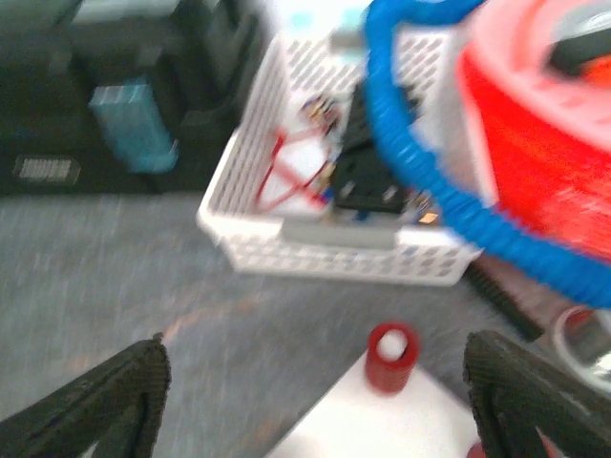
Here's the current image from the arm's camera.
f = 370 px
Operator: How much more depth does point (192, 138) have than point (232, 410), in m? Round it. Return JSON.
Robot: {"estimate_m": 0.05}
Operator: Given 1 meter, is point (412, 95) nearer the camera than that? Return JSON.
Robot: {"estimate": true}
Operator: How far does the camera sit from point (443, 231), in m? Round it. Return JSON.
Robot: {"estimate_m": 0.24}
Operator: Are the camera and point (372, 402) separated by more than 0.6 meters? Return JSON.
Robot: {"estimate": false}
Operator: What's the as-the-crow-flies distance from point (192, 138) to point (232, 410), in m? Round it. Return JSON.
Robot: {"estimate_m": 0.21}
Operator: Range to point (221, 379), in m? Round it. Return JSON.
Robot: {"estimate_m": 0.27}
